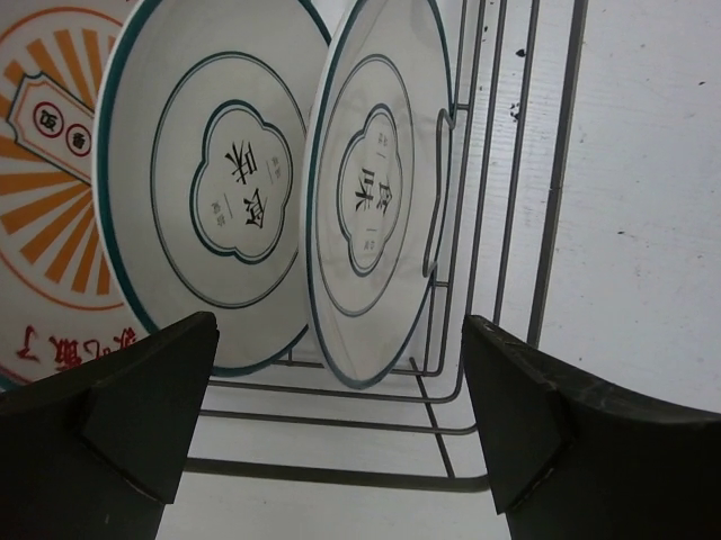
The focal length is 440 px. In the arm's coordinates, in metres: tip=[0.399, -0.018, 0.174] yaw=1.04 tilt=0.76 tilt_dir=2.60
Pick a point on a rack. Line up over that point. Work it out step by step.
Rack: at (403, 433)
Where the gripper would land: (343, 270)
Gap right in the picture: about 0.044 m
Gap up in the picture: about -0.121 m
Picture right, in the arm's axes = (cos(yaw), sin(yaw)) = (cos(1.04), sin(1.04)) = (0.506, 0.862)
Picture up, in the arm's axes = (-sin(yaw), cos(yaw)) = (-0.862, 0.506)
Move = gap right * picture right + gap up * picture up = 0.044 * (0.506, 0.862) + (-0.121) * (-0.862, 0.506) = (0.127, -0.023) m
New position = tip + move = (0.399, -0.018) + (0.127, -0.023) = (0.526, -0.041) m
Distance to move = sqrt(0.127^2 + (-0.023)^2) = 0.129 m
Lined up to begin with (within 0.02 m)? 0.129 >= 0.02, so no
